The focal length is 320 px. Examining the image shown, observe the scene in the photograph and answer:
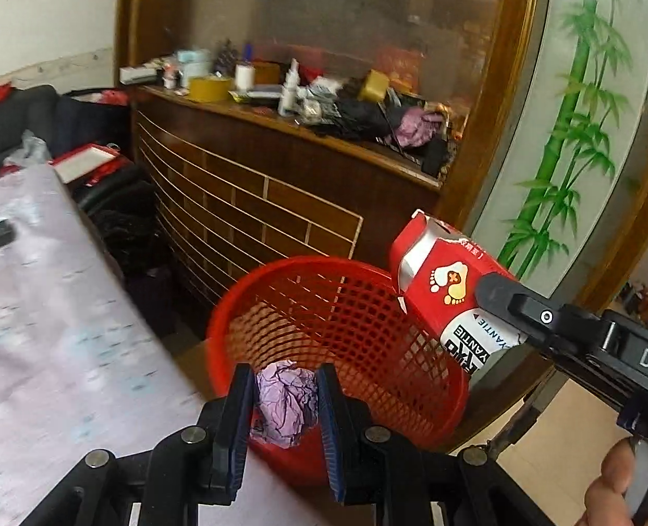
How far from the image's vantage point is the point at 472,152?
0.382 meters

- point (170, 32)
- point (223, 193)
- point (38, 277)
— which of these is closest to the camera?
point (38, 277)

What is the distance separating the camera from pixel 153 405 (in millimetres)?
192

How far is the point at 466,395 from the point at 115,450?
0.261m

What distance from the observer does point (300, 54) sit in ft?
2.095

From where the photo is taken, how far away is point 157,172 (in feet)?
2.964

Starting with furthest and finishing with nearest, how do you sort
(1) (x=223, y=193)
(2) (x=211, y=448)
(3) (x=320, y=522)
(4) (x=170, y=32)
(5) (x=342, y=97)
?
(4) (x=170, y=32), (1) (x=223, y=193), (5) (x=342, y=97), (3) (x=320, y=522), (2) (x=211, y=448)

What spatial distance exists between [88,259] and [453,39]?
64.7cm

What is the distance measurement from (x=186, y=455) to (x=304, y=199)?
1.777ft

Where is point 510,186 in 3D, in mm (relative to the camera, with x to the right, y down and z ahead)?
(328, -138, 482)

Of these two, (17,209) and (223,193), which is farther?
(223,193)

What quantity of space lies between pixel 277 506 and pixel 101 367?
171 millimetres

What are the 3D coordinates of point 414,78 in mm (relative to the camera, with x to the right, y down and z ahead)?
(176, -345, 511)

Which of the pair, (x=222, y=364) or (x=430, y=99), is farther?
(x=430, y=99)

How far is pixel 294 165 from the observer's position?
21.85 inches

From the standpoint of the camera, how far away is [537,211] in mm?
464

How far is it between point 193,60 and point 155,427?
88.8 cm

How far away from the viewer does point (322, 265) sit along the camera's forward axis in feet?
1.026

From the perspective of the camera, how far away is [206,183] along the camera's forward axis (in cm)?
71.7

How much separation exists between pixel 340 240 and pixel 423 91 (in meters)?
0.325

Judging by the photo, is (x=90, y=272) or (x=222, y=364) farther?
(x=90, y=272)

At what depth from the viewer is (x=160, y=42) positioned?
0.906 m

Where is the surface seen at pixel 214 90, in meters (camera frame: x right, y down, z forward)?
(-0.227, -0.385, 0.603)
